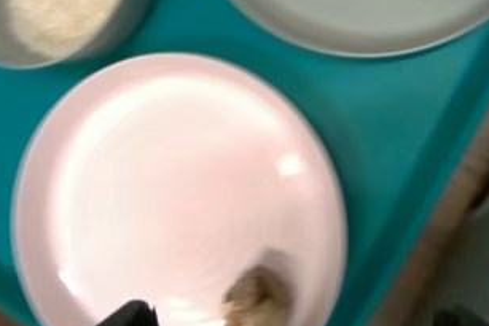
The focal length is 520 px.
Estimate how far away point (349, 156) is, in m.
0.271
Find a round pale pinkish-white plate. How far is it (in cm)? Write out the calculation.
Position in the image: (179, 190)
Endpoints: (32, 138), (329, 312)
Size in pixels = √((329 - 32)² + (312 - 138)²) = 344 px
Real size ≈ 18.7 cm
Distance = focal length · real size / size in pixels = 520 · 18.7 / 344 = 28.3 cm
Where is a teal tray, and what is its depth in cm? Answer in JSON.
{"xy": [395, 110], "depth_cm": 26.6}
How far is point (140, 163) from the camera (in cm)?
29.2
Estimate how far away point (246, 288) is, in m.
0.269
